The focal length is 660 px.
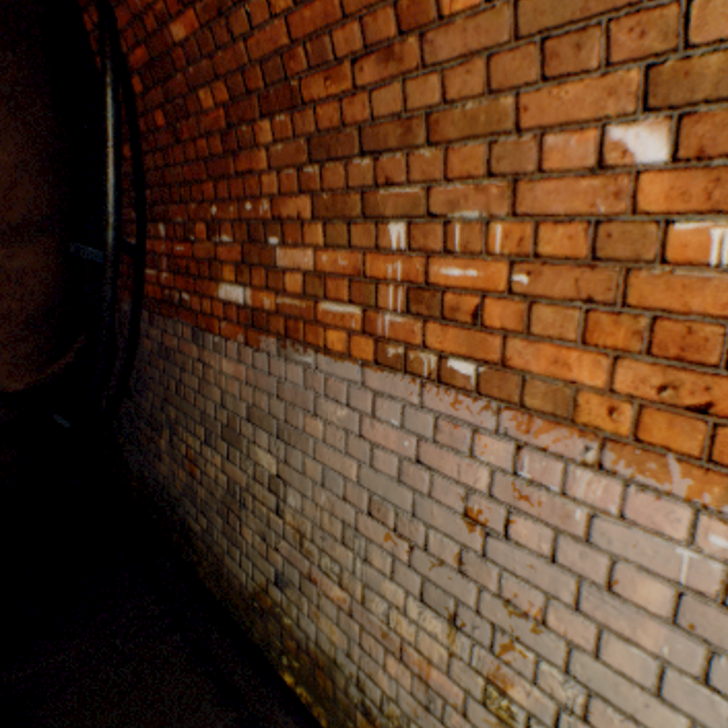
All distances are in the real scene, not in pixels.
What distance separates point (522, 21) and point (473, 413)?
933 mm

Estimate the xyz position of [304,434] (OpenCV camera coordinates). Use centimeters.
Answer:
(-26, 30, 270)

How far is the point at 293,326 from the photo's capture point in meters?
2.69

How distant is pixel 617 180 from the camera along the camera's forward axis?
4.90ft

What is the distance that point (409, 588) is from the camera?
2.20 m

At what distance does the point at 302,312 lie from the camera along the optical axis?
2.62 metres

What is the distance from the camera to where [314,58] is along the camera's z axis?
2237mm

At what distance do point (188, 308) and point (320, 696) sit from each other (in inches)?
84.0

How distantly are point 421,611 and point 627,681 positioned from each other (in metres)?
0.73

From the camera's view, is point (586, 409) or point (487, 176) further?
point (487, 176)

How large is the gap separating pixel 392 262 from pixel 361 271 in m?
0.17

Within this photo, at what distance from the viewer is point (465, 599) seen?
1.99 m

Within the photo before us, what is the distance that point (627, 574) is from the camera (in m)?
1.55

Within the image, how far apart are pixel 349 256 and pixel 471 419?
743 millimetres

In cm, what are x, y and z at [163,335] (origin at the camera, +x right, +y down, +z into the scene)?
(-127, -17, 405)

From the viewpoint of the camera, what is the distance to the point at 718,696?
1.40 metres

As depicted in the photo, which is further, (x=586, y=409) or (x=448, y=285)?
(x=448, y=285)

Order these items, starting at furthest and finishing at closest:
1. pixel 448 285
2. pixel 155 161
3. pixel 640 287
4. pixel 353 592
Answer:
pixel 155 161 > pixel 353 592 > pixel 448 285 > pixel 640 287

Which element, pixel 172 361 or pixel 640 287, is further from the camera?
pixel 172 361

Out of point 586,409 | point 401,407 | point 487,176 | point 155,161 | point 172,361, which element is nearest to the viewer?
point 586,409

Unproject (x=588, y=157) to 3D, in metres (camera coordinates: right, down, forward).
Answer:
(0.46, -0.42, 1.54)

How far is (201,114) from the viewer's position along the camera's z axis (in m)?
3.04

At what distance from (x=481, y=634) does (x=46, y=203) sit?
116 inches
